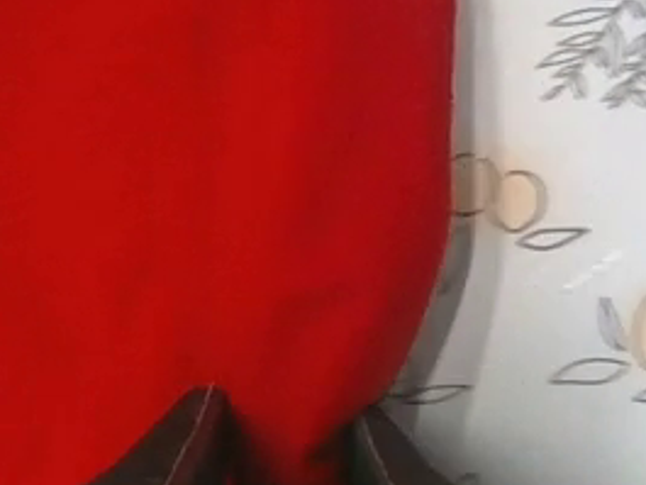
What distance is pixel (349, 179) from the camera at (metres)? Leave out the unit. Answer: 0.141
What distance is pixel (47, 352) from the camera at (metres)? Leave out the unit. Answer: 0.165
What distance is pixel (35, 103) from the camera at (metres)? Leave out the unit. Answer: 0.168
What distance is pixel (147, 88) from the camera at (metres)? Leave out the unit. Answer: 0.160
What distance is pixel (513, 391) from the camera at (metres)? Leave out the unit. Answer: 0.143
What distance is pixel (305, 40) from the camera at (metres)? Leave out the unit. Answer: 0.144
